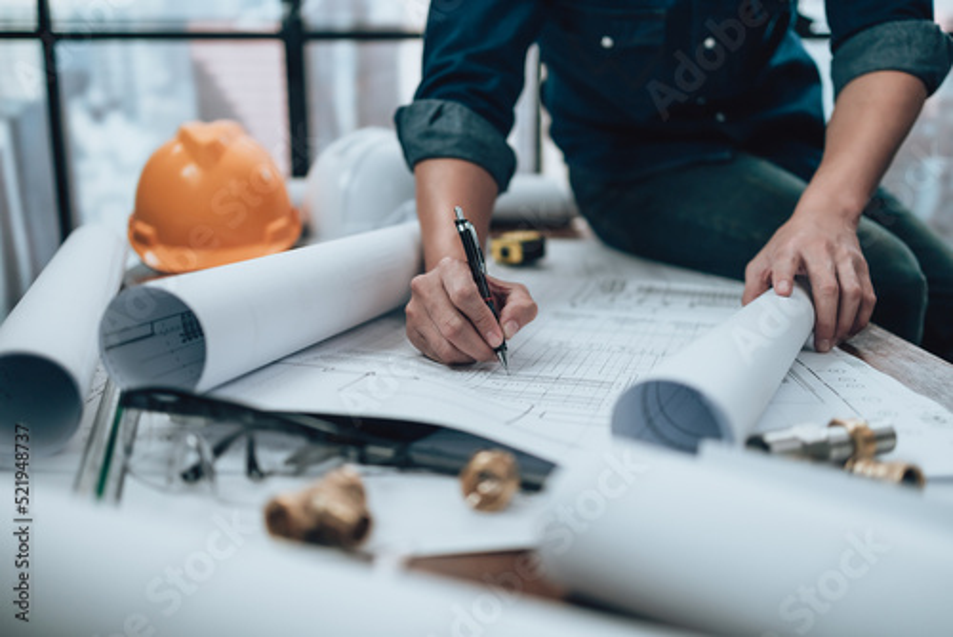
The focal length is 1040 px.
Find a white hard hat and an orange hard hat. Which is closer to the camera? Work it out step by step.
White hard hat: at (359, 185), depth: about 147.1 cm
Orange hard hat: at (210, 201), depth: about 126.0 cm
Depths: 126.0 < 147.1
Answer: orange hard hat
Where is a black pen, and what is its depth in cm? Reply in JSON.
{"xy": [479, 273], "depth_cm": 90.5}
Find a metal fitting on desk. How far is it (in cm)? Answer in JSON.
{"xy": [828, 441], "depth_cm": 69.0}
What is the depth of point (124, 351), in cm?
80.9
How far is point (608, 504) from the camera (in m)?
0.586
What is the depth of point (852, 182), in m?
1.058
